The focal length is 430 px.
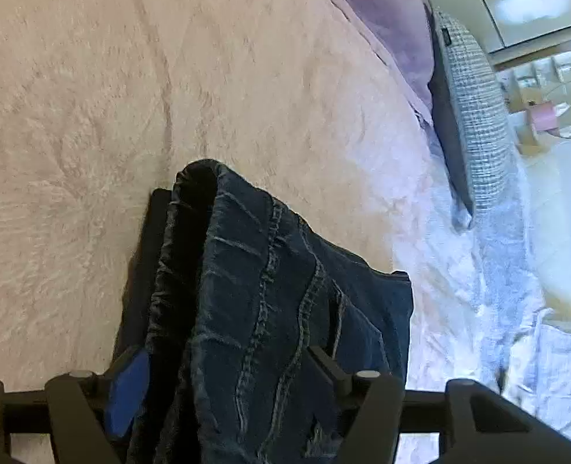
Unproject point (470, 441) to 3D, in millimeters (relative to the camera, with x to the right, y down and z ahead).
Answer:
(35, 37, 68)

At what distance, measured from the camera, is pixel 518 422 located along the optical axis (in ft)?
0.246

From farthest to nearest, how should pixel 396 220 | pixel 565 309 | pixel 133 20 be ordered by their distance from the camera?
pixel 565 309 → pixel 396 220 → pixel 133 20

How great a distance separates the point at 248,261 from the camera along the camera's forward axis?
0.226 m

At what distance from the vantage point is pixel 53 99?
178mm

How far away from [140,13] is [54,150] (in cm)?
13.0

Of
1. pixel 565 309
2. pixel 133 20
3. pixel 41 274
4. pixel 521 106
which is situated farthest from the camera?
pixel 521 106

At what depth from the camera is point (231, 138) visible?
0.295 metres

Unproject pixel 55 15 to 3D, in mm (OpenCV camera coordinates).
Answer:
(-120, -121, 189)

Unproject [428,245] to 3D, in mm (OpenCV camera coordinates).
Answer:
(216, 18, 625)

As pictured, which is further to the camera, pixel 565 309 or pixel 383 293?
pixel 565 309

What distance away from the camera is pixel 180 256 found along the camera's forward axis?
0.206 metres

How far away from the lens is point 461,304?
0.670m

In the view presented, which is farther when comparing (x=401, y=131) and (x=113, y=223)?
(x=401, y=131)

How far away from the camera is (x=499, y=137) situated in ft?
2.362

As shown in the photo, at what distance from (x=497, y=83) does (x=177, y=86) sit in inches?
28.09

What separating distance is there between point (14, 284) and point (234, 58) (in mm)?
249

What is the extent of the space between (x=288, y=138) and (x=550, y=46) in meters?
1.867

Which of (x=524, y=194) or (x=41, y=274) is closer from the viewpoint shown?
(x=41, y=274)

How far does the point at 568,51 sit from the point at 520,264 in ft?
4.131

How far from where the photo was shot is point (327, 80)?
1.513ft

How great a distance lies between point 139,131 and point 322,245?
0.489 ft

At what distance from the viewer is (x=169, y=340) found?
0.188m
